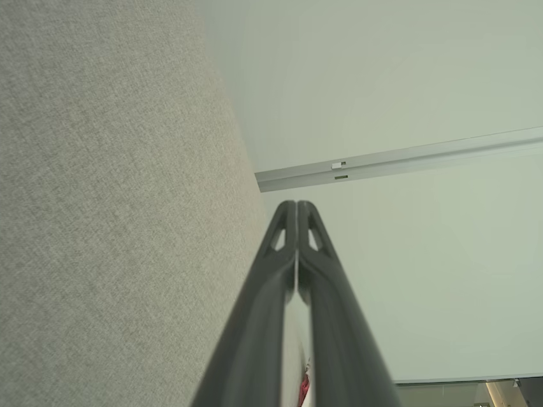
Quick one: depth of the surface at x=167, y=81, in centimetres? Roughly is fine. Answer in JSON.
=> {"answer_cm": 27}
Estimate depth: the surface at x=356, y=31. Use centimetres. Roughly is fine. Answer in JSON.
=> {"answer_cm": 62}
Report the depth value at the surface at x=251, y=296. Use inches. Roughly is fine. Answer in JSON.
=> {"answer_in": 3}
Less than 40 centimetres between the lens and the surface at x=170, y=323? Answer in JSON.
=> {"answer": true}
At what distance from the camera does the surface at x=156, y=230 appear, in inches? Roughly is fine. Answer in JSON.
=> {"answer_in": 9}
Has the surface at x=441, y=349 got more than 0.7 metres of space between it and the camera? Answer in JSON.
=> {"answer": true}
